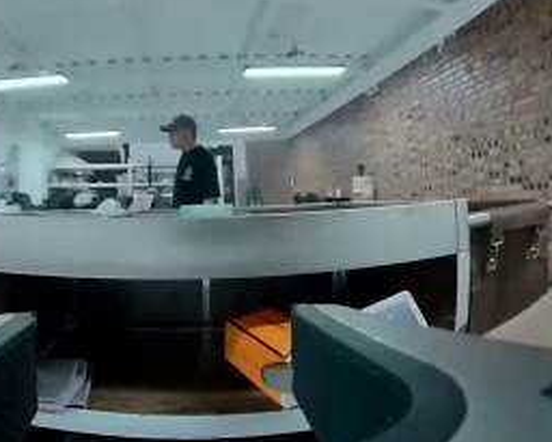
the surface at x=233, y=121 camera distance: 531 centimetres
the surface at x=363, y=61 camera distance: 431 centimetres
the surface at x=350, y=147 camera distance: 510 centimetres
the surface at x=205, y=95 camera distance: 480 centimetres
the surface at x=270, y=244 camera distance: 43 centimetres
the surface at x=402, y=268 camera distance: 67 centimetres
